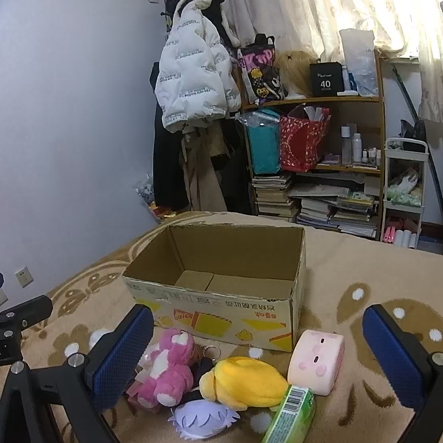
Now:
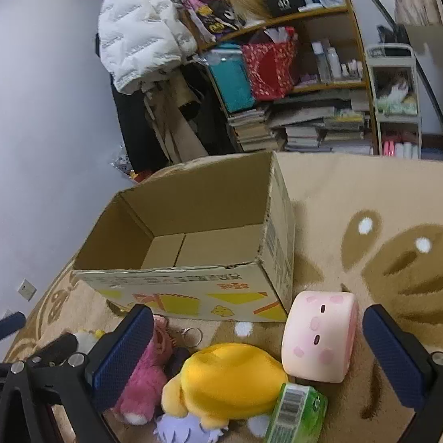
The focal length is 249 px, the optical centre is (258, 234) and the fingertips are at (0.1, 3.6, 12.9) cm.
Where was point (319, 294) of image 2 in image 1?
[319, 332]
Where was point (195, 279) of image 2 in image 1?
[240, 305]
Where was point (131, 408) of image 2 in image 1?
[166, 391]
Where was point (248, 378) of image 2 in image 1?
[265, 377]
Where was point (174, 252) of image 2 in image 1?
[204, 286]
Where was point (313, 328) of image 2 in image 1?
[314, 351]
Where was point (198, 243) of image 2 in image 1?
[227, 283]
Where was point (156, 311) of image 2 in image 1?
[184, 327]
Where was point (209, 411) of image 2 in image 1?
[235, 395]
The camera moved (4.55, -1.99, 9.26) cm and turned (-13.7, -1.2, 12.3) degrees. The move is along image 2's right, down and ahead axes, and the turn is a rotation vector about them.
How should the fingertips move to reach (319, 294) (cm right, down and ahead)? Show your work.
Same point in image 1: (319, 332)
Lens distortion: too large to triangulate
Estimated depth ≈ 20.2 cm
Right of the camera ≈ 5.1 cm
Down from the camera ≈ 5.1 cm
From the fingertips = (right, down, depth) - fingertips = (5.1, 5.1, 20.2) - (0.1, 3.6, 12.9) = (5.0, 1.5, 7.3) cm
Between the fingers? no
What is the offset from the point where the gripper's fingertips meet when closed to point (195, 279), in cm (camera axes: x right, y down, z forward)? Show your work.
Same point in image 1: (240, 305)
Lens distortion: small
Corrected for the turn = (240, 305) rotated by (13.7, 1.2, -12.3) degrees = (255, 246)
Parallax in x = 255 - 195 = 60 px
Pixels from centre = 255 - 258 = -3 px
Depth = (focal length · move right - pixels from centre · move ahead) / parallax = (249 · 4.55 - (-3) · 9.26) / 60 = (1132.95 - (-27.78)) / 60 = 1160.73 / 60 = 19.3 cm
Right of the camera ≈ -5.1 cm
Down from the camera ≈ 3.6 cm
From the fingertips = (right, down, depth) - fingertips = (-5.1, 3.6, 19.3) - (0.1, 3.6, 12.9) = (-5.2, 0.0, 6.4) cm
Between the fingers? no
